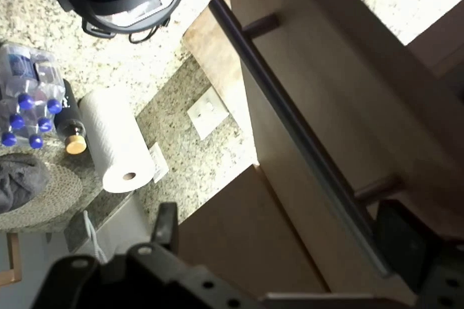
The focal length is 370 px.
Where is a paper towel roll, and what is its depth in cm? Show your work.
Position in the image: (117, 140)
Edges: (92, 91), (135, 190)
Size in pixels = √((135 − 92)² + (190 − 91)²) = 108 px
Actual size ≈ 33.0 cm
Depth = focal length × actual size / size in pixels = 370 × 33.0 / 108 = 113.1 cm
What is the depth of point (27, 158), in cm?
105.1
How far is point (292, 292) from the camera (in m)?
0.524
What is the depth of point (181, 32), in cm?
106.0
